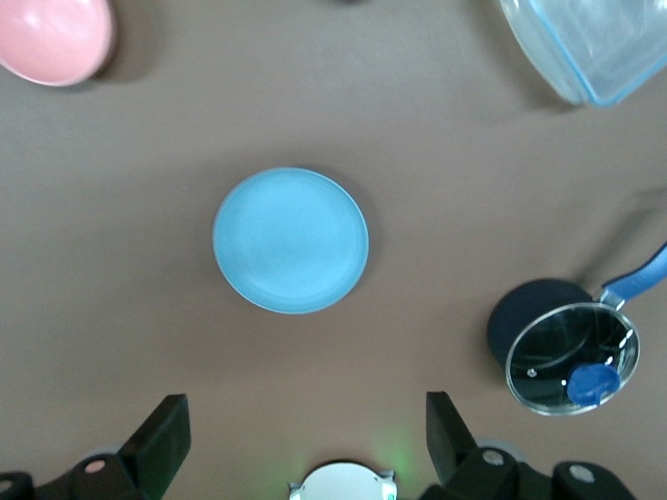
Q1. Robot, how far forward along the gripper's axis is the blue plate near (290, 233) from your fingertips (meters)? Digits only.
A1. 0.383

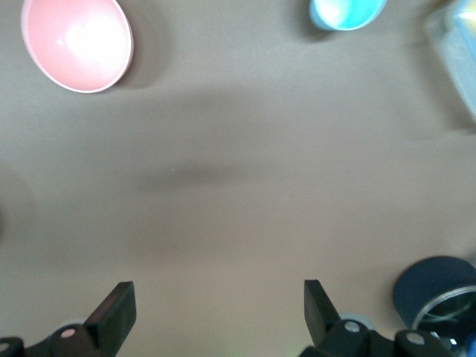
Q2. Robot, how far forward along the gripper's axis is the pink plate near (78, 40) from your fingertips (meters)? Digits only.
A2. 0.267

